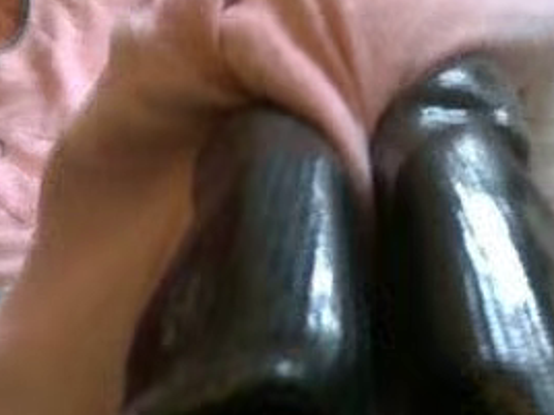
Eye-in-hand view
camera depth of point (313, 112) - 7.6 centimeters.
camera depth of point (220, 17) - 8.3 centimeters.
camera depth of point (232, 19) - 8.3 centimeters.
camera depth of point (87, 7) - 65.3 centimeters.
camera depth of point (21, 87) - 59.0 centimeters.
